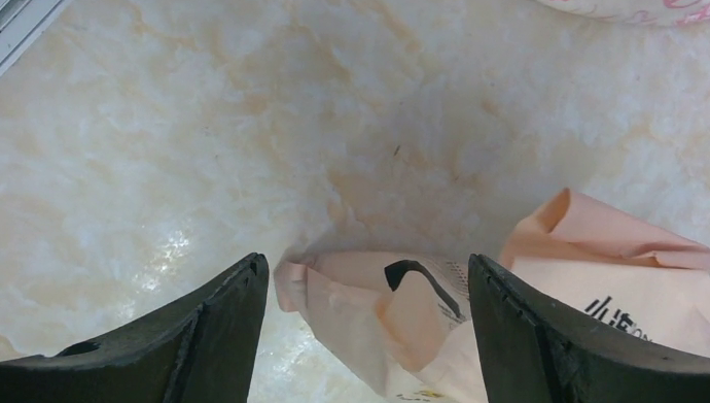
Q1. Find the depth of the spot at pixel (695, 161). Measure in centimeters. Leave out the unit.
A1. 41.4

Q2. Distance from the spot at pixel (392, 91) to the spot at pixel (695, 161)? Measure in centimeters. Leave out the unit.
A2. 31.5

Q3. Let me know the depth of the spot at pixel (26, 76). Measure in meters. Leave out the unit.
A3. 0.267

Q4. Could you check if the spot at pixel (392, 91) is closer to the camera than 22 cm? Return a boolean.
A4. False

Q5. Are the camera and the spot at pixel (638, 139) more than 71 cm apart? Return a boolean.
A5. False

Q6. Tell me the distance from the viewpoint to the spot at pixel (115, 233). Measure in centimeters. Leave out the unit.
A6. 29.7

